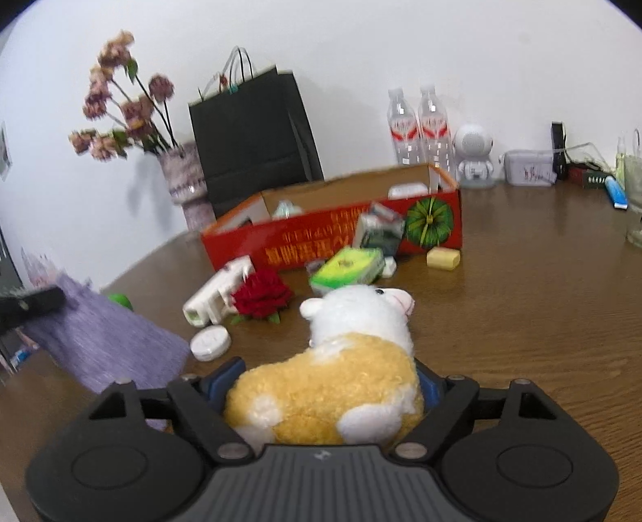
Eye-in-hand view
(1) Determine whether the red rose seen at x=262, y=296 is positioned farther from the camera than the plush sheep seen at x=343, y=363. Write 1 for yes and 0 for no.
Solution: 1
(2) Camera-to-green packet seen at x=347, y=269 range, in cm? Number only.
Solution: 29.7
(3) How far are pixel x=273, y=254 and pixel x=363, y=153 from each other, in cm? Number only.
Solution: 40.6
(4) Quick one: depth of pixel x=273, y=254, in cm? Number only.
Solution: 37.9
